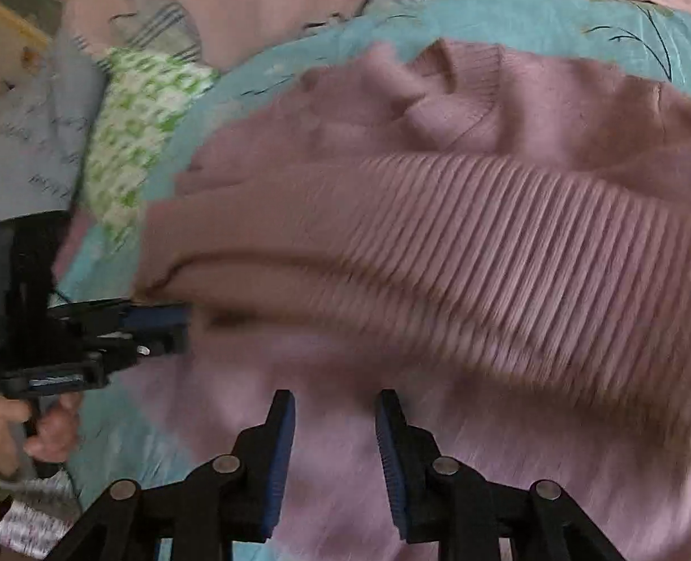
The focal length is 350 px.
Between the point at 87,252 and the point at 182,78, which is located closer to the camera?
the point at 182,78

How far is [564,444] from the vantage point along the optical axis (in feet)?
0.283

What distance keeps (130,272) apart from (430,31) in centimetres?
45.0

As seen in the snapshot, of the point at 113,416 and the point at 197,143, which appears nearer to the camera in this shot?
the point at 113,416

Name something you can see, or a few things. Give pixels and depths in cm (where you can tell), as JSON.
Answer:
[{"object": "green checked cloth", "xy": [138, 125], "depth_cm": 43.6}, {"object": "pink sweater", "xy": [505, 253]}, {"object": "collar", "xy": [460, 90], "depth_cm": 16.0}, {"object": "turquoise sheet", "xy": [590, 16]}]

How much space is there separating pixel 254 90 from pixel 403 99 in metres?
0.220

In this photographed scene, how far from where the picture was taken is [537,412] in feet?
0.311

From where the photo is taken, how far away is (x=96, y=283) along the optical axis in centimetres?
49.7

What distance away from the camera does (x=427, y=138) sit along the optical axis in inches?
6.33

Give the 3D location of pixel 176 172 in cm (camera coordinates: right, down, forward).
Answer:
(-21.4, -14.3, 39.7)

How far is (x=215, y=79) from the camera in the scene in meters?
0.425

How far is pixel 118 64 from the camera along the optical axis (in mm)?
418

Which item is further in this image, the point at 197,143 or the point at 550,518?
the point at 197,143

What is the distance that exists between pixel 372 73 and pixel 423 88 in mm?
41

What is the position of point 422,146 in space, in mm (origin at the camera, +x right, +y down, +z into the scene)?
(39, -68, 164)

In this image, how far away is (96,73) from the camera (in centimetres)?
42.9

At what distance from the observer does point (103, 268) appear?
0.504 m

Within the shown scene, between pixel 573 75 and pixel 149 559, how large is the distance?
249mm
